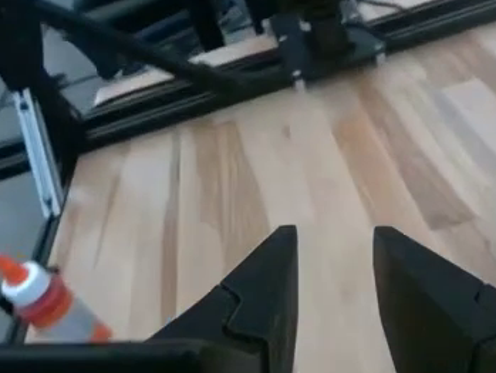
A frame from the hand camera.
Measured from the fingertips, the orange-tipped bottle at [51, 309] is 30 centimeters away.
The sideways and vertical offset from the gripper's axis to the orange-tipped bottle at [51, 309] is 18 centimeters to the left and 16 centimeters down.
